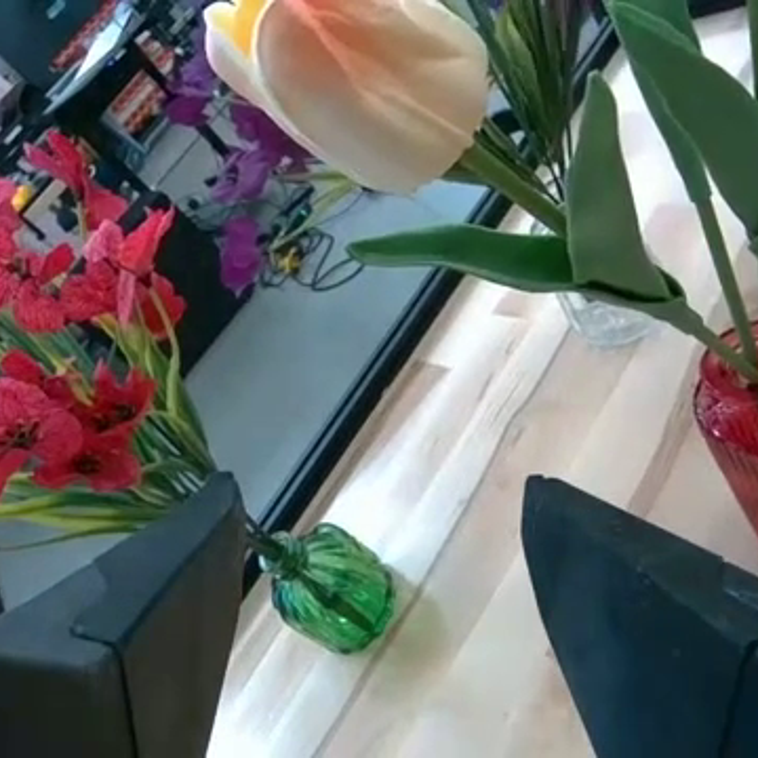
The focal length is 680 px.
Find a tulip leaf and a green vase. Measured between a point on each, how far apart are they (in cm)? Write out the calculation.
Tulip leaf: pixel (719, 114), depth ≈ 15.0 cm
Green vase: pixel (329, 575), depth ≈ 41.0 cm
Difference in the image plane ≈ 19.4 cm
Depth difference = 41.0 - 15.0 = 26.0 cm
Straight-line distance = √(difference in the image plane² + depth difference²) = √(19.4² + 26.0²) = 32.4 cm
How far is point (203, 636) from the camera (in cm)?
8.2
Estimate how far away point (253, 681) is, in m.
0.463
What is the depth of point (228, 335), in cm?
287.2
